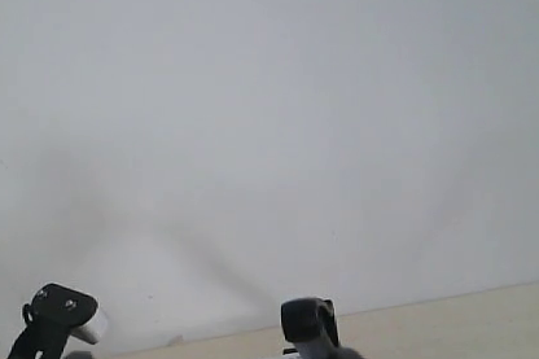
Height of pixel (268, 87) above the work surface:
10.7 inches.
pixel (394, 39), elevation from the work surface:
11.3 inches.
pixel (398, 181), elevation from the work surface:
5.7 inches.
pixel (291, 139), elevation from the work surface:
8.4 inches.
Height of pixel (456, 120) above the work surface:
7.7 inches.
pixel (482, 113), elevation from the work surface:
7.7 inches.
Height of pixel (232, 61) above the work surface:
12.1 inches.
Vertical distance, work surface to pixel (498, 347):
0.0 inches.
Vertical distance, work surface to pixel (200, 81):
11.7 inches.
